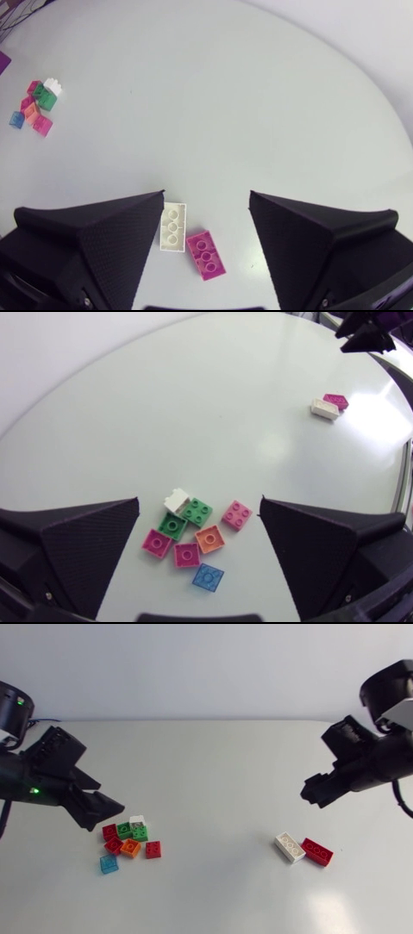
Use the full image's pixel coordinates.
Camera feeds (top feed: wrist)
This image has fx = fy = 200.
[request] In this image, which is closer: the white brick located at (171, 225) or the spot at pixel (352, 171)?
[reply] white brick located at (171, 225)
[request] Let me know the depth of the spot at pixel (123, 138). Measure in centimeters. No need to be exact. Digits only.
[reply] 29
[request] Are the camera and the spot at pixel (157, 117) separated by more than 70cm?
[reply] no
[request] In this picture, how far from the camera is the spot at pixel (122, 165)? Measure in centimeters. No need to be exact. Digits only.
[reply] 27
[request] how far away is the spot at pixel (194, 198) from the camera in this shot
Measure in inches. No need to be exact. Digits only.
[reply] 11
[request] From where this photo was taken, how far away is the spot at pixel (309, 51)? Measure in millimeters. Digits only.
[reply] 408
